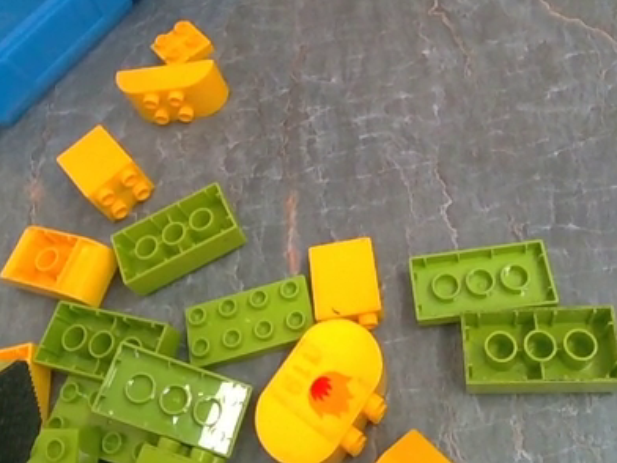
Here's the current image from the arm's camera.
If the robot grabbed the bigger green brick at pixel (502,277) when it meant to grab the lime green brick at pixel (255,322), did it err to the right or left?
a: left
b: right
b
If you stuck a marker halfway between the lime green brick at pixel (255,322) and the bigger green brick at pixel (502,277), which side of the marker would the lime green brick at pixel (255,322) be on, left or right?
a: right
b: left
b
